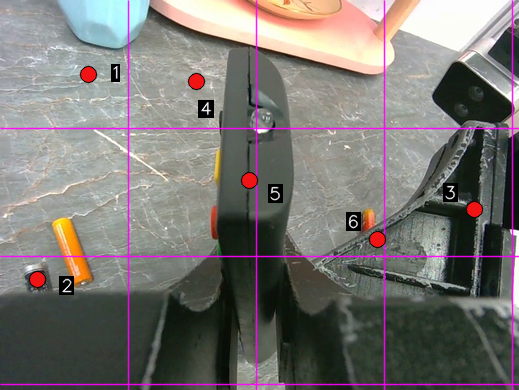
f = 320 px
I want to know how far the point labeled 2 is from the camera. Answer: About 172 millimeters.
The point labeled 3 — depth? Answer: About 135 millimeters.
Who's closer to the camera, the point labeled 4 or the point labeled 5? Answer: The point labeled 5.
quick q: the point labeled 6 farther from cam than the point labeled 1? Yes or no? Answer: No.
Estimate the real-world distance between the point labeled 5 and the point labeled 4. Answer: About 289 millimeters.
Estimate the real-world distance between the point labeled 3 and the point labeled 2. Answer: About 221 millimeters.
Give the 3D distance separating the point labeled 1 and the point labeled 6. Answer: About 270 millimeters.
